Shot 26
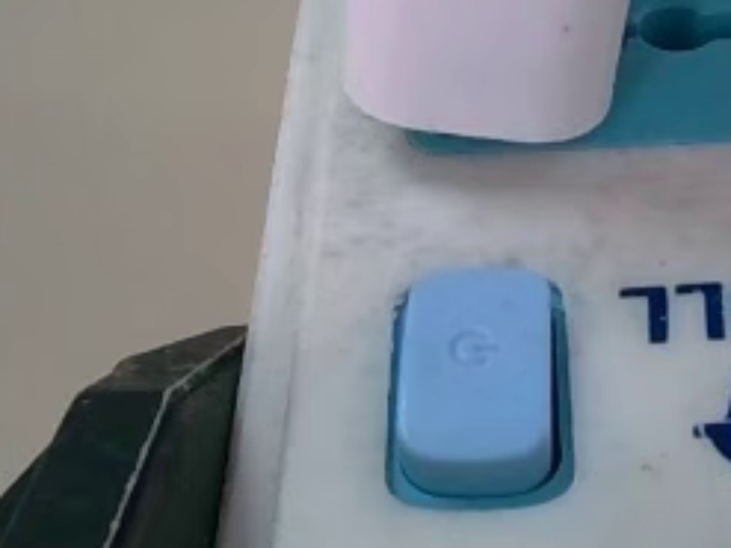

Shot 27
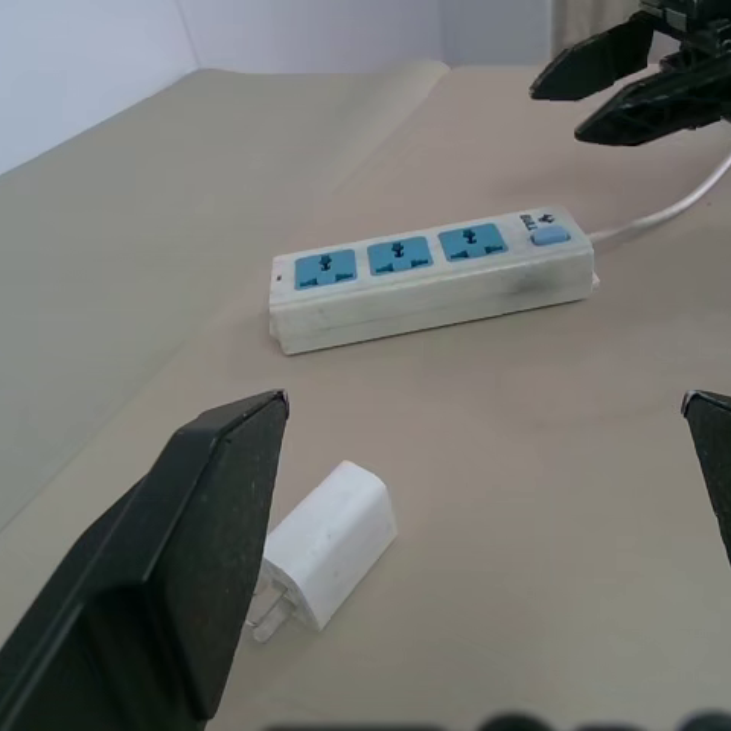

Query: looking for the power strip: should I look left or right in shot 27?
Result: Right.
